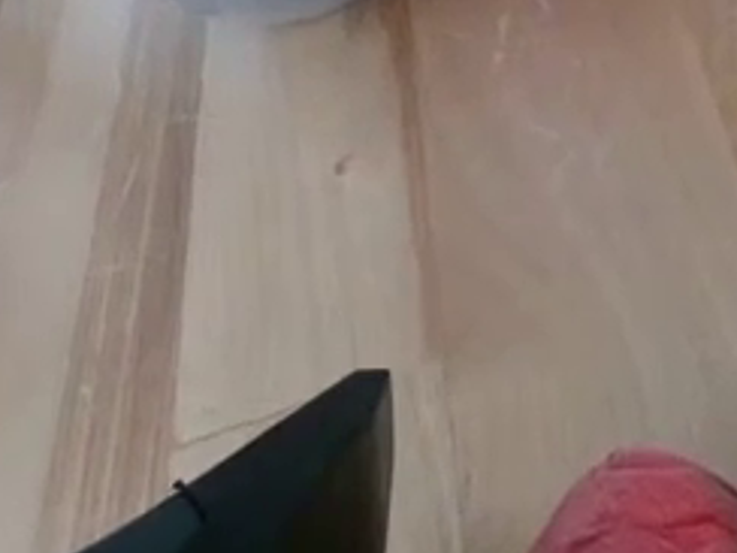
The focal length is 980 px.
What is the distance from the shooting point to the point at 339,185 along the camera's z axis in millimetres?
184

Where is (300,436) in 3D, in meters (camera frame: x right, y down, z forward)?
(-0.006, 0.014, 0.088)

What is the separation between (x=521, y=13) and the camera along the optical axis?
180 millimetres

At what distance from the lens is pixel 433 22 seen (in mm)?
191

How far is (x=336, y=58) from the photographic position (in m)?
0.200

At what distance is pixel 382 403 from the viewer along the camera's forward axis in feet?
0.321

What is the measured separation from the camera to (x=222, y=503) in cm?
7.5

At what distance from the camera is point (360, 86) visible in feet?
0.634

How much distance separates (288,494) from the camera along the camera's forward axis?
7.6 centimetres

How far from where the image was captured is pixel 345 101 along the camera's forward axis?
0.193 m
